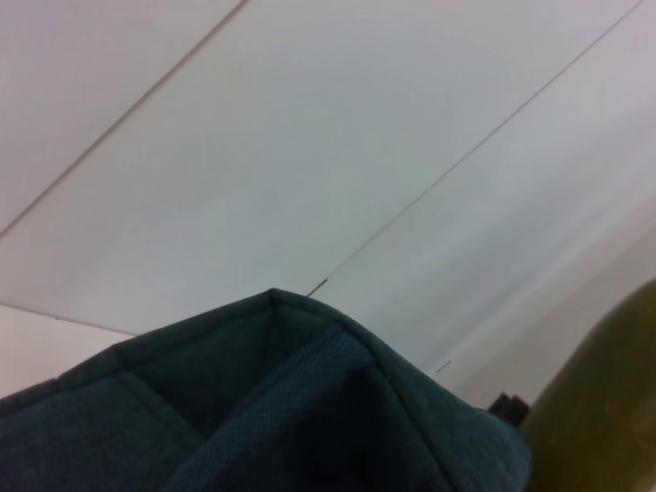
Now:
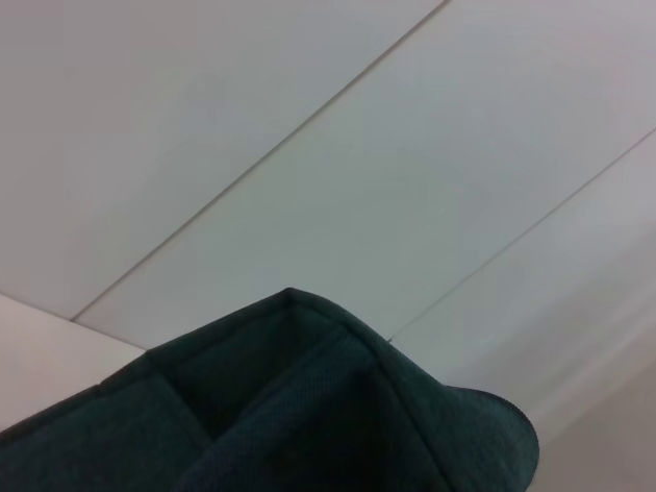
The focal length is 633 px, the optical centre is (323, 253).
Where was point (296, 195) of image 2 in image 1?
[199, 131]
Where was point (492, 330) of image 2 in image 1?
[431, 262]
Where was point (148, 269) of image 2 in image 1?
[27, 226]
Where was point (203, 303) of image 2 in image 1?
[104, 259]
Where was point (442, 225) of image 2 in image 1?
[372, 157]
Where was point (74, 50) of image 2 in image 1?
out of view
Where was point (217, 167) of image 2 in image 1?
[94, 101]
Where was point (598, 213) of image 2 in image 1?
[537, 135]
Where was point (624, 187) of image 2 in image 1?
[564, 105]
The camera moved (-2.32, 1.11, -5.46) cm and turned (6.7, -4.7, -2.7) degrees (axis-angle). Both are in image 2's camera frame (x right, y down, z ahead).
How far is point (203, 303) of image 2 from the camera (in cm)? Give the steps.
In image 1: (104, 259)
Lens distortion: small
Corrected for the turn = (104, 259) rotated by (-6.7, 4.7, 2.7) degrees = (158, 323)
Parallax in x = 158 - 203 = -45 px
Pixels from centre = 158 - 323 = -165 px
Depth = (focal length * move right - pixels from centre * move ahead) / parallax = (633 * (-2.32) - (-165) * (-5.46)) / (-45) = (-1468.56 - 900.9) / (-45) = -2369.46 / (-45) = 52.7 cm
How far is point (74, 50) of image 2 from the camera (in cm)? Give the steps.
In image 1: out of view, so can't triangulate
Estimated depth ≈ 33.4 cm
